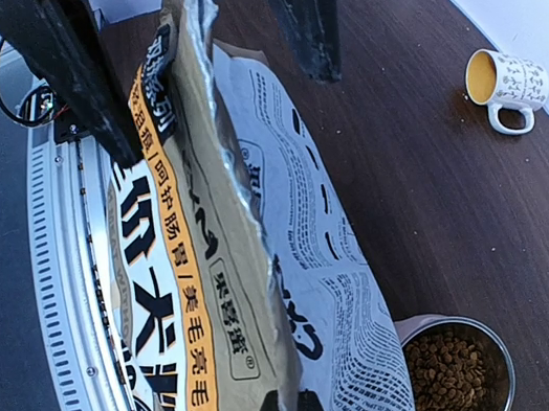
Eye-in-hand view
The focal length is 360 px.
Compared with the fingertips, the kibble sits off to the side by one hundred fifty millimetres to the right.
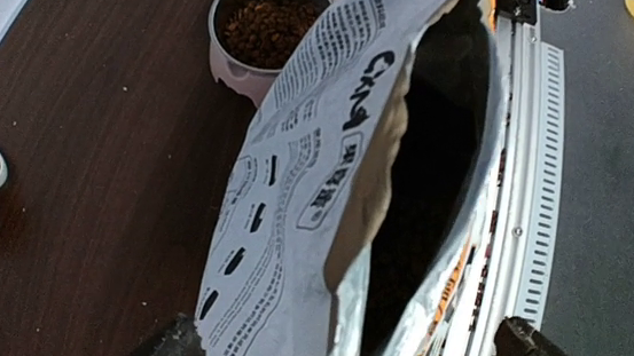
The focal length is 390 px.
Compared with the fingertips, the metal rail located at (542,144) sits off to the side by two hundred forty-one millimetres to the right.
